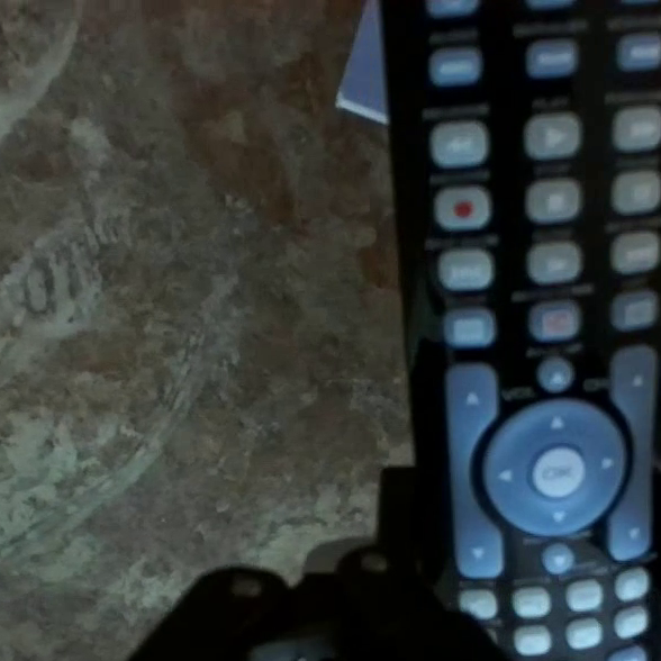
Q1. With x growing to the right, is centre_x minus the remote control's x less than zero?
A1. Yes.

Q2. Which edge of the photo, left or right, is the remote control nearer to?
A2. Right.

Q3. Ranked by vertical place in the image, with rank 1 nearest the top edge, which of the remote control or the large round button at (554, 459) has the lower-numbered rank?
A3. The remote control.

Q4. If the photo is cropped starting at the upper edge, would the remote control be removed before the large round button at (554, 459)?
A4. Yes.

